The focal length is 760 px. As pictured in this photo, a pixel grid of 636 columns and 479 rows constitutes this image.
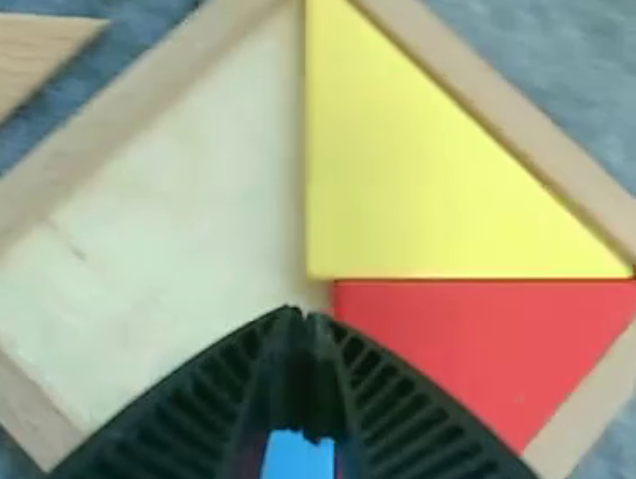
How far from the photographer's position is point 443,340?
153 millimetres

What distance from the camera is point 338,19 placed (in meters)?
0.165

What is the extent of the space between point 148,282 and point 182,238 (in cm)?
1.1

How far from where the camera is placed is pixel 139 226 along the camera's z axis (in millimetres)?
162

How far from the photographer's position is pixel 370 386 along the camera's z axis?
4.24 inches

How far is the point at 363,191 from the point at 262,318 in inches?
1.88

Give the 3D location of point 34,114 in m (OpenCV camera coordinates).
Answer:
(-0.061, -0.027, 0.168)

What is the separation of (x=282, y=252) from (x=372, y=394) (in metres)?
0.061

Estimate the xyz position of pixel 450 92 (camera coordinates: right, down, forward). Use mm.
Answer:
(29, -32, 165)

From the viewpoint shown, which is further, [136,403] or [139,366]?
[139,366]

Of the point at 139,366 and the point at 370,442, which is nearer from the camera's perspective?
the point at 370,442

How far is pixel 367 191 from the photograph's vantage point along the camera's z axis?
0.159 metres

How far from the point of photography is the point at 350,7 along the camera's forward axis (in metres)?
0.166

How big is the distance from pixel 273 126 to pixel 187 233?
30mm

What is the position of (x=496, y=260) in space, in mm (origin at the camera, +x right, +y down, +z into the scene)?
(37, 4, 157)

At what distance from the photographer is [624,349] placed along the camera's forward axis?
15.6cm

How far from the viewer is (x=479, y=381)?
15.3 centimetres

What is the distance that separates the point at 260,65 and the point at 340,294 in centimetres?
5.5

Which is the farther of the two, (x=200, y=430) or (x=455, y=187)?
(x=455, y=187)

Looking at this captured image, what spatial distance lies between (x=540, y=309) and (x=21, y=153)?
11.4cm

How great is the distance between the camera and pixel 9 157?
166 mm
